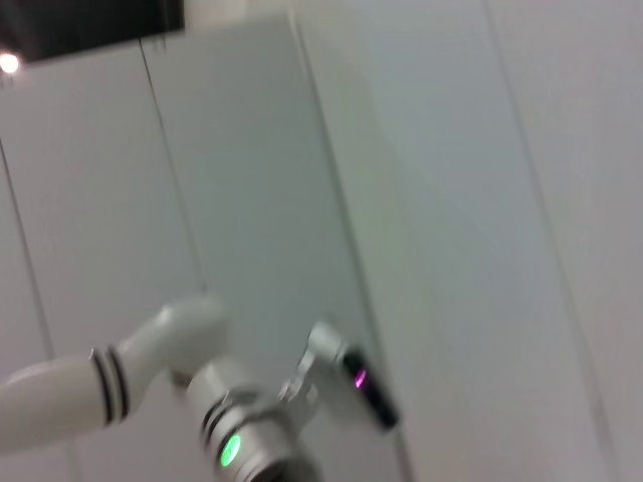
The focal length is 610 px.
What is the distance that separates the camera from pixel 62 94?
45.77 inches

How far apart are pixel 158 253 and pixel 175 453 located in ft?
1.193

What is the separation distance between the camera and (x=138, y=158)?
1156mm

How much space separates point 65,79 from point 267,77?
0.383 meters

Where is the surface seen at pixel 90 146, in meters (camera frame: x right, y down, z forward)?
(-0.448, -0.182, 1.157)

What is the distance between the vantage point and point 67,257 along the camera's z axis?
1151mm

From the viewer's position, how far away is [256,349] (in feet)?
3.789

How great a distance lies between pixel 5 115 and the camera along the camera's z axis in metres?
1.160

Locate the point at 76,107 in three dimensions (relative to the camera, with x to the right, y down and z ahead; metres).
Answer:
(-0.475, -0.255, 1.160)

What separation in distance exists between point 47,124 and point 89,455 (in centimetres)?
61.6

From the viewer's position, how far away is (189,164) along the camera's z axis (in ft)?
3.783

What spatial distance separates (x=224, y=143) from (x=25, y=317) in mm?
497

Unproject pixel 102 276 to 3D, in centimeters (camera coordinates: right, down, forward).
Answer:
(-42.4, 6.4, 115.2)

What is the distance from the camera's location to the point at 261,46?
1.151m

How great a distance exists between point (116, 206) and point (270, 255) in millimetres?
306

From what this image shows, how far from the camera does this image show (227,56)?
3.792 ft

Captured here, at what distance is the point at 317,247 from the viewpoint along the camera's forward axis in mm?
1151

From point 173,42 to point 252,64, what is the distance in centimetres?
15.4
